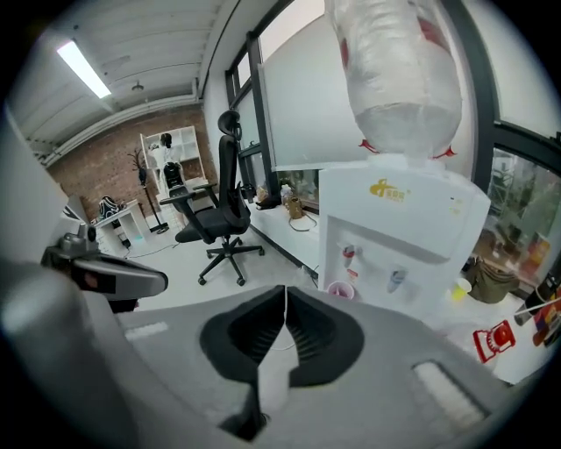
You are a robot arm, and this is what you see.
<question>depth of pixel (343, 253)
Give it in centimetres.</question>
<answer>27.5 centimetres from the camera.</answer>
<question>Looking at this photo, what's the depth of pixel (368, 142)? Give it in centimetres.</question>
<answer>That's 24.9 centimetres.</answer>
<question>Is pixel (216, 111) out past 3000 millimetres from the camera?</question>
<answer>no</answer>
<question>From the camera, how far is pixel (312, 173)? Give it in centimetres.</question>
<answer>Its depth is about 113.1 centimetres.</answer>
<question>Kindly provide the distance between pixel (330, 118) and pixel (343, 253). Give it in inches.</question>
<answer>Roughly 36.6 inches in a straight line.</answer>
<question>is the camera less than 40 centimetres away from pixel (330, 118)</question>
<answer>no</answer>
